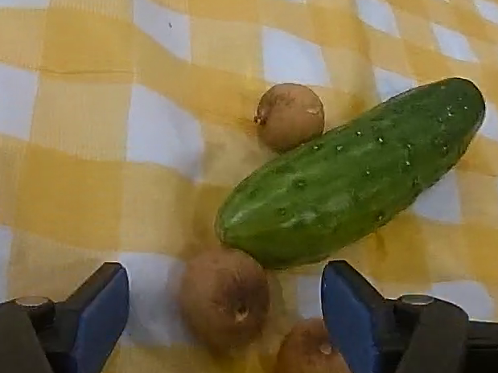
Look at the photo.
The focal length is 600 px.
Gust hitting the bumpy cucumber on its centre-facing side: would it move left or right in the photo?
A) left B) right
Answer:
B) right
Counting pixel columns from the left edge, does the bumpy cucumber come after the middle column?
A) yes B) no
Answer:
A) yes
